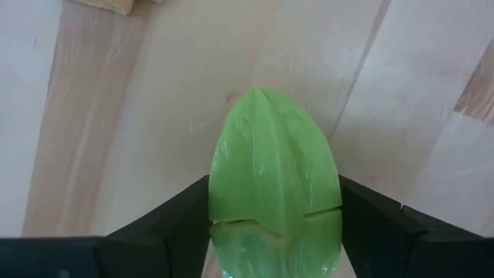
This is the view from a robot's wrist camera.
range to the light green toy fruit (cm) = 8.3
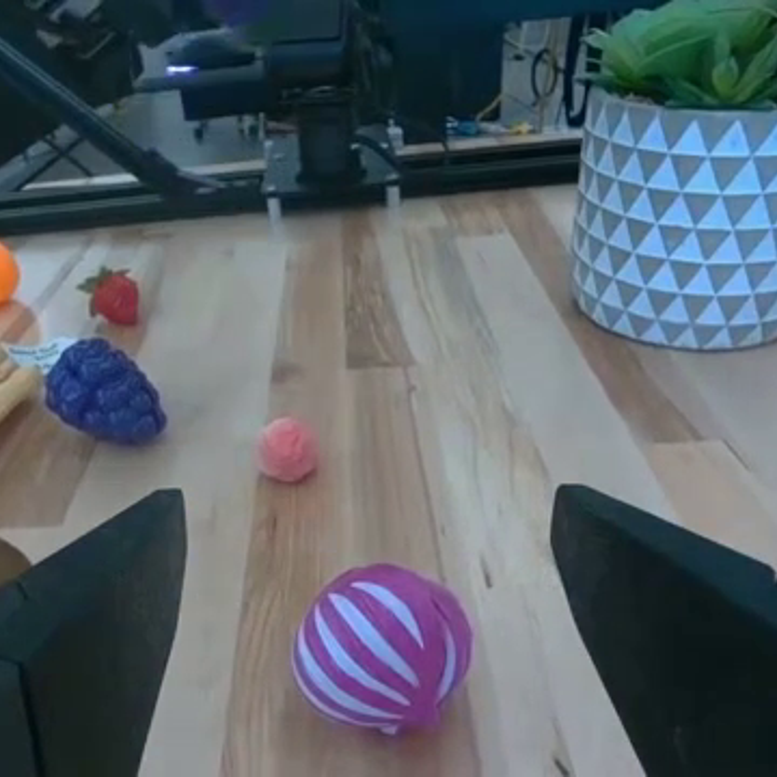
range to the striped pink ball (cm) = 19.5
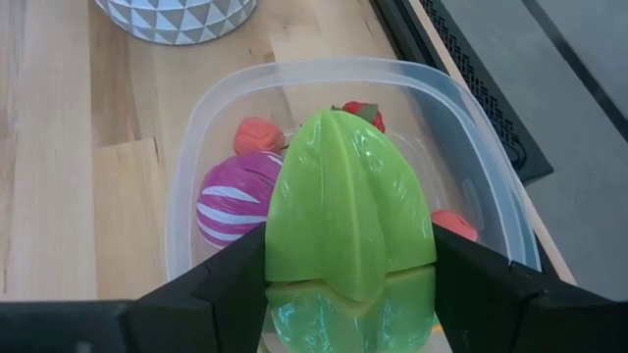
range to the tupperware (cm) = 19.8
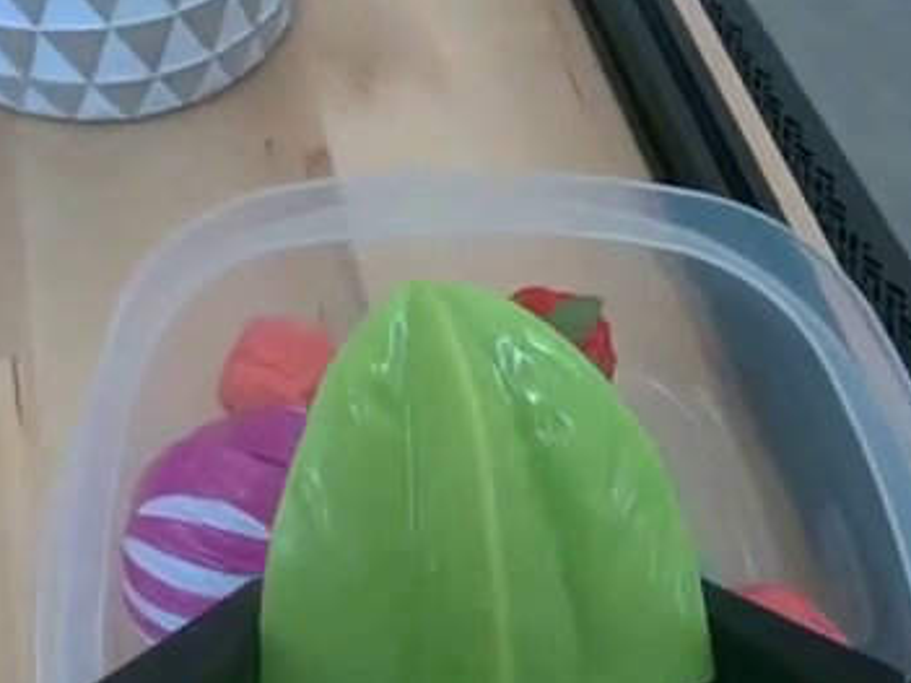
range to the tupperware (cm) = 20.1
